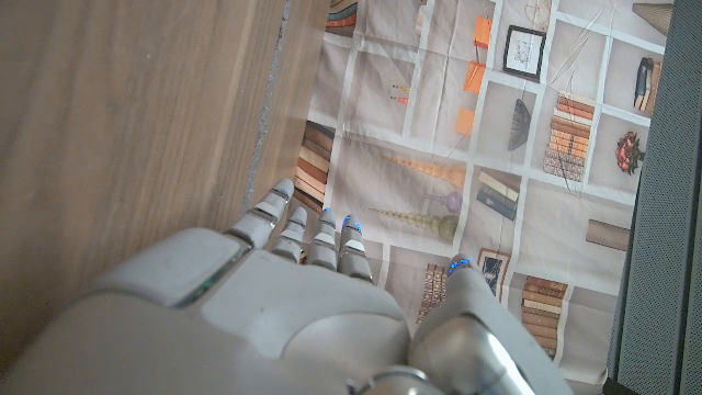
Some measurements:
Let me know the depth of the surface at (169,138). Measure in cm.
13.5 cm
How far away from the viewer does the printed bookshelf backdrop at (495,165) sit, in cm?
57.0 cm
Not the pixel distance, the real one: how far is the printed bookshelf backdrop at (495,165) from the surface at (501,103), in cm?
13.3 cm
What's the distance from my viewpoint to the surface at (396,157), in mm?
550 mm
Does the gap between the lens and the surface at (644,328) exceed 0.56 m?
Yes
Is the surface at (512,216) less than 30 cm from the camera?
No
